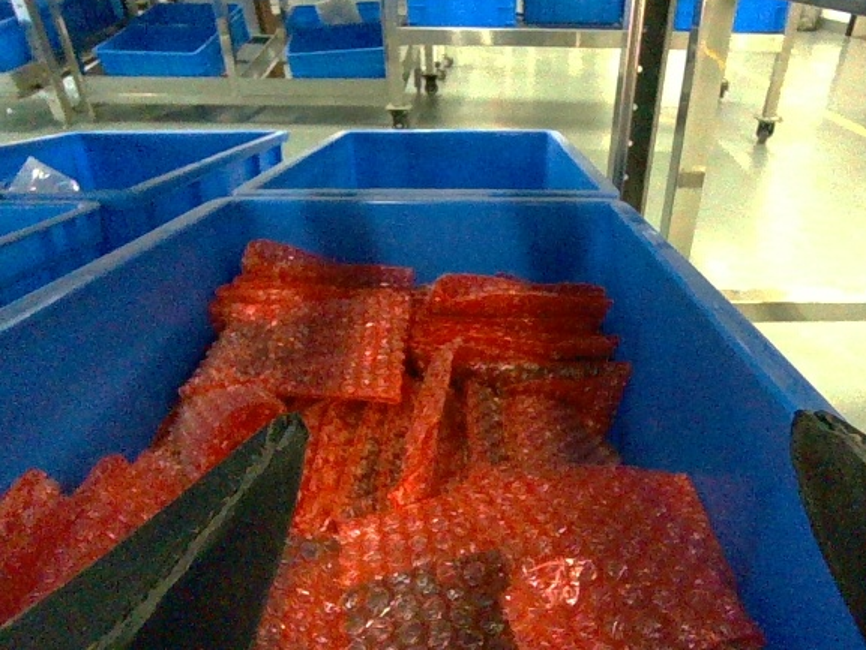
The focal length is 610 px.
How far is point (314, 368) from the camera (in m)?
0.377
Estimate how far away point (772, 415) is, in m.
0.221
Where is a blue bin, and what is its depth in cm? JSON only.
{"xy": [417, 162], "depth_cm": 95.4}
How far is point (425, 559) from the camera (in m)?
0.237
